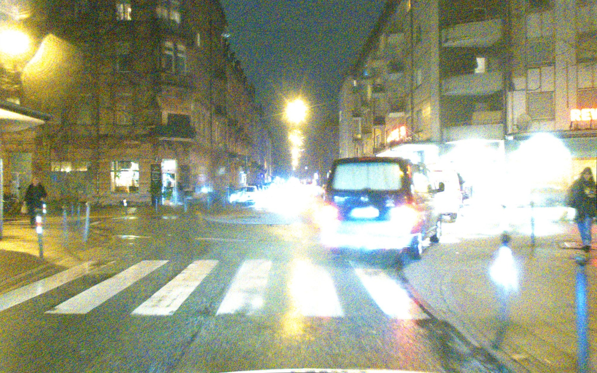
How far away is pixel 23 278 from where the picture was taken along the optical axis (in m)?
7.97

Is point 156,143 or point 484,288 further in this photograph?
point 156,143

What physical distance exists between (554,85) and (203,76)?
28322 millimetres

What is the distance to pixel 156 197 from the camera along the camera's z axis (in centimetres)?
3454

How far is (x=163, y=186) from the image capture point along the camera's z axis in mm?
34571

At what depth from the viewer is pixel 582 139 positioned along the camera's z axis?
25.8 metres

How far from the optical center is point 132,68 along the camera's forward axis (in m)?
28.8

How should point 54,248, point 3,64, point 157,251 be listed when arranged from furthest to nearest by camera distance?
1. point 3,64
2. point 157,251
3. point 54,248

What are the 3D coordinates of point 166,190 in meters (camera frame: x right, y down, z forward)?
(-10.22, 0.51, 37.47)

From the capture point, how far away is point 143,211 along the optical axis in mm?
29580

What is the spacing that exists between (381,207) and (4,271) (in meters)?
6.60

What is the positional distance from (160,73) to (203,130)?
29.8ft

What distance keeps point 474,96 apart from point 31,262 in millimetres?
26145

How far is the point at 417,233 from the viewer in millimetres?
9144

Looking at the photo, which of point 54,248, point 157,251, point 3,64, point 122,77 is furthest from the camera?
point 122,77

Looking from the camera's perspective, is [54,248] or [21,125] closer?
[54,248]

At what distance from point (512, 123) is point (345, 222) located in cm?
2111

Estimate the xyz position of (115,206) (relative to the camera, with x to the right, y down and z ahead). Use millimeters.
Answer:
(-10524, 1249, 28061)

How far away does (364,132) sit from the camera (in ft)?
181

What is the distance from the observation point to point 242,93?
75.6 meters

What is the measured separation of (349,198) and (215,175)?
40929mm

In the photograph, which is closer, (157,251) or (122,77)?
(157,251)

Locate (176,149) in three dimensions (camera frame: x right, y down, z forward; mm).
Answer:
(-9118, -2318, 36150)
